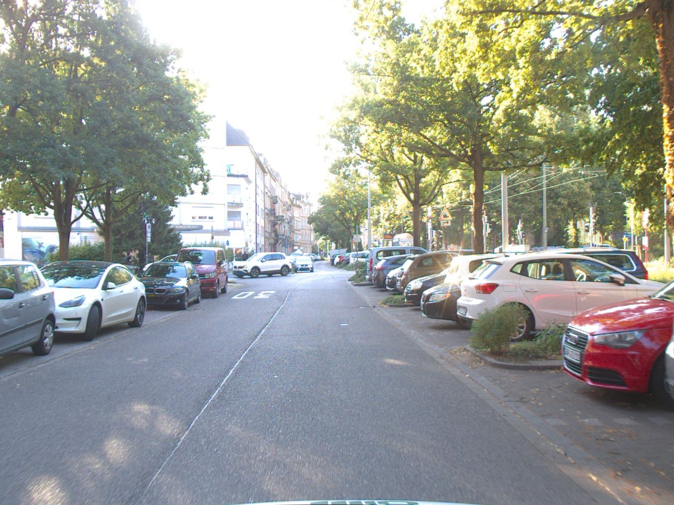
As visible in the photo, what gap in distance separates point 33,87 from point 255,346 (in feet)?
41.1

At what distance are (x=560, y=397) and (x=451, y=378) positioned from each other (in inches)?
58.6

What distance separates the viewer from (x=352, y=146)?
32.3m

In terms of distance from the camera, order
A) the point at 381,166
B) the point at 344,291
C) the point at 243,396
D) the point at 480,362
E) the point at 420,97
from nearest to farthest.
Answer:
the point at 243,396, the point at 480,362, the point at 420,97, the point at 344,291, the point at 381,166

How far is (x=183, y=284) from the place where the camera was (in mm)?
21384

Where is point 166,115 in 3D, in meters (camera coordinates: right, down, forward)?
(-6.96, -5.34, 27.69)

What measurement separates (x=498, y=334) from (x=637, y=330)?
10.7 feet

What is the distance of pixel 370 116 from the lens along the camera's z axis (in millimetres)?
18800

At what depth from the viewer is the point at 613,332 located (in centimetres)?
675

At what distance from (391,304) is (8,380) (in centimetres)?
1421

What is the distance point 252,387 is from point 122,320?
306 inches

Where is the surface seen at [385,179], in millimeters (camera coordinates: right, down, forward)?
(2685, -3833, 37552)

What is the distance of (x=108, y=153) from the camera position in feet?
74.7

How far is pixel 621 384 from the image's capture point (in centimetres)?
659

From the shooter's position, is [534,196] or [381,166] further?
[534,196]

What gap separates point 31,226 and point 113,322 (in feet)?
178

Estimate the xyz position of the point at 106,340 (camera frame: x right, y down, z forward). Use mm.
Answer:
(-4475, 1634, 13176)

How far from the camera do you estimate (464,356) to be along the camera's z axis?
33.2ft

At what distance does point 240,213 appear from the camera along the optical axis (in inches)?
3141

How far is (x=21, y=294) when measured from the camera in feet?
32.3

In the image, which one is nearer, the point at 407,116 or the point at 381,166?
the point at 407,116

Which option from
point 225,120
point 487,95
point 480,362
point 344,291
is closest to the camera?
point 480,362

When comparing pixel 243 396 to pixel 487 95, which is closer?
pixel 243 396
